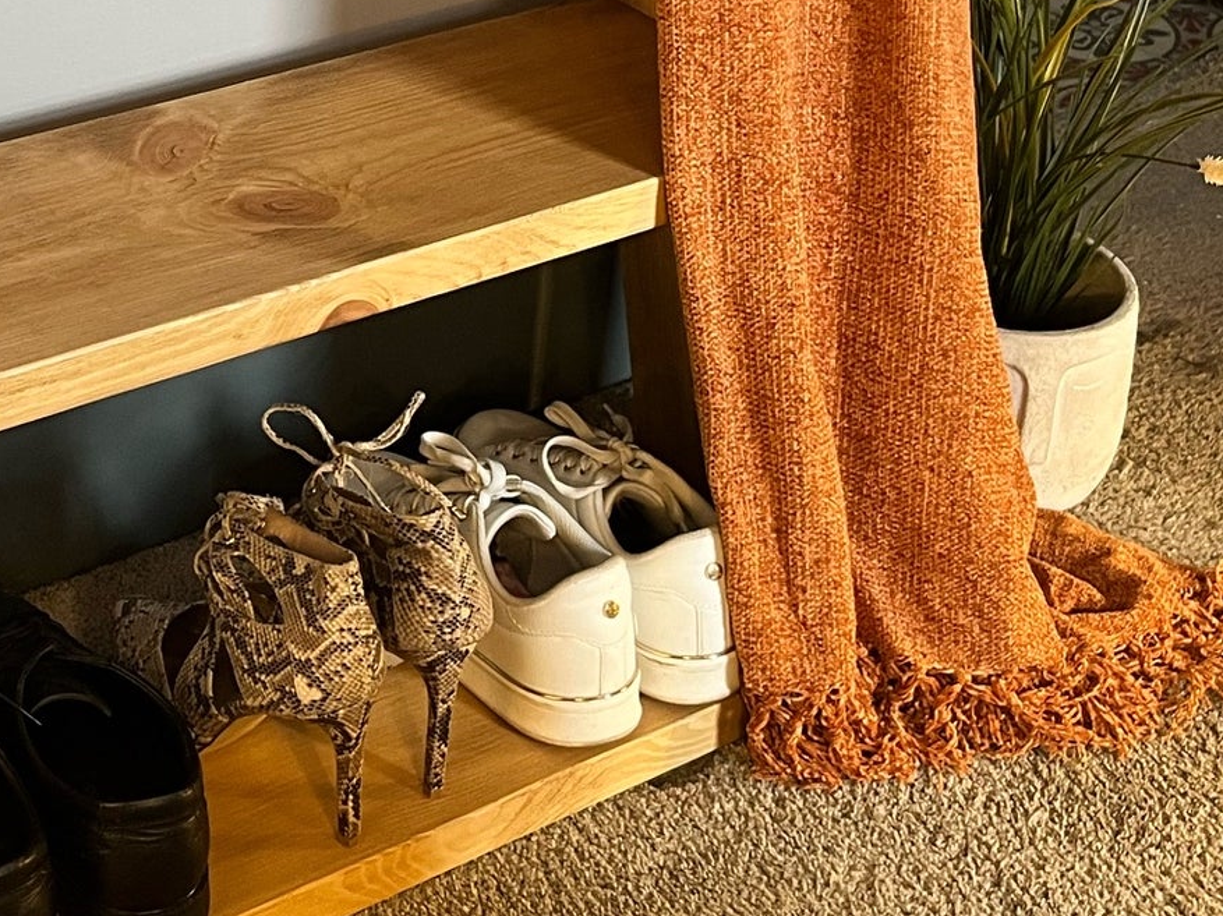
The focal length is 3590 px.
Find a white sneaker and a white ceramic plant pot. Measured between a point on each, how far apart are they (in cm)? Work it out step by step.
White sneaker: pixel (543, 607), depth ≈ 197.0 cm
White ceramic plant pot: pixel (1074, 388), depth ≈ 221.4 cm
Offset across the image ≈ 36.0 cm
Depth offset = 221.4 − 197.0 = 24.4 cm
Distance = √(offset across the image² + depth offset²) = √(36.0² + 24.4²) = 43.5 cm
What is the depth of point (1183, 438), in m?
2.382
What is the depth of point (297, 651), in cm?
186.6
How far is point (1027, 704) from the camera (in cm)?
207.7
